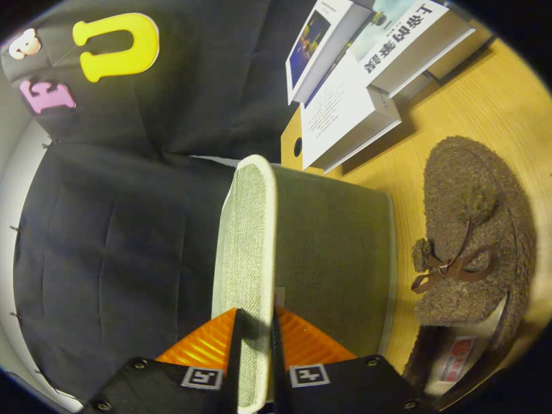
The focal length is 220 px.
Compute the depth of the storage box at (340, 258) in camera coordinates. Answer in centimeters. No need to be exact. I'd say 19 cm.
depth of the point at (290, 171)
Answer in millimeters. The camera is 205 mm from the point at (290, 171).
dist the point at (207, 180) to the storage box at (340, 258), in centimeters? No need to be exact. My estimate is 86 cm.
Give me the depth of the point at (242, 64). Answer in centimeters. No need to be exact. Estimated at 50 cm.
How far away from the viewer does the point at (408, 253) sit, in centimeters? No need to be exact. About 20 cm from the camera.
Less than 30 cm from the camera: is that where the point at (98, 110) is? no
